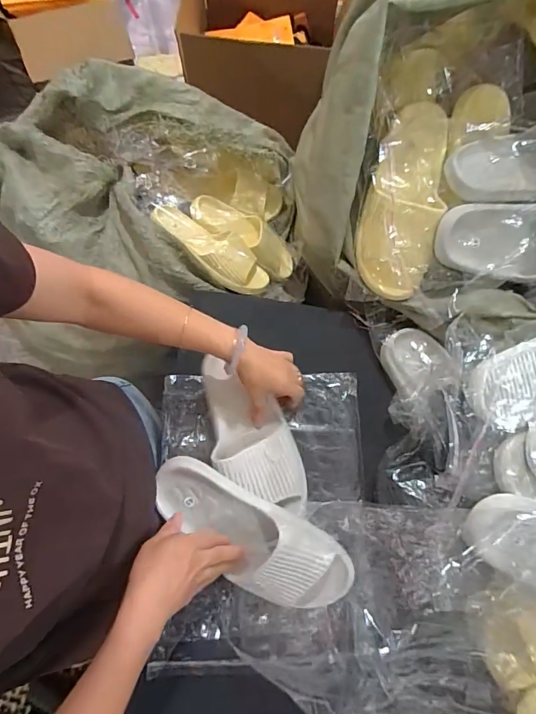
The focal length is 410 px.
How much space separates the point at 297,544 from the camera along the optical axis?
48.3 cm

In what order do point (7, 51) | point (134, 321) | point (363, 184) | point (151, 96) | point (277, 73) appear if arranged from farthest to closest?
point (7, 51) → point (277, 73) → point (151, 96) → point (363, 184) → point (134, 321)

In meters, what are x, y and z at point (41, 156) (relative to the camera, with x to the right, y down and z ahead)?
(-0.407, -0.360, 0.743)

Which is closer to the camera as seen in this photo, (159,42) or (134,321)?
(134,321)

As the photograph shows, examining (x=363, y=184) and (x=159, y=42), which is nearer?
(x=363, y=184)

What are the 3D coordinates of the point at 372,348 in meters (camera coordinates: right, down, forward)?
(0.164, -0.014, 0.653)

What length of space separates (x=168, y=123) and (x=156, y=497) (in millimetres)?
682

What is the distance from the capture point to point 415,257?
1.917 ft

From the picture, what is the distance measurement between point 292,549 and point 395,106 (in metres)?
0.592

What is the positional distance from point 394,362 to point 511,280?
7.60 inches

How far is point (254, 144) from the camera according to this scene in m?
0.827

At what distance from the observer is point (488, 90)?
0.554 meters

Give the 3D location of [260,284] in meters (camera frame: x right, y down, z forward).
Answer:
(-0.015, -0.143, 0.818)

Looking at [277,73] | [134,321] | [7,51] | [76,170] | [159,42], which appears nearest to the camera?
[134,321]

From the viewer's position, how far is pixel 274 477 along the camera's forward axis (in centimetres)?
55.7

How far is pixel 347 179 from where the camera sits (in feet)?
1.785

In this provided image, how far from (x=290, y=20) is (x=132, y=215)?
47.94 inches

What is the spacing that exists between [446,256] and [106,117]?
0.711 meters

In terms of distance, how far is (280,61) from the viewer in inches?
45.87

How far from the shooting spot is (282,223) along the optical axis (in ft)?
3.058

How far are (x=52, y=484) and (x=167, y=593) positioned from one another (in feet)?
0.596

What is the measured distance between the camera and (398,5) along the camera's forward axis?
46.4 cm

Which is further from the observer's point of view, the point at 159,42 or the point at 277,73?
the point at 159,42
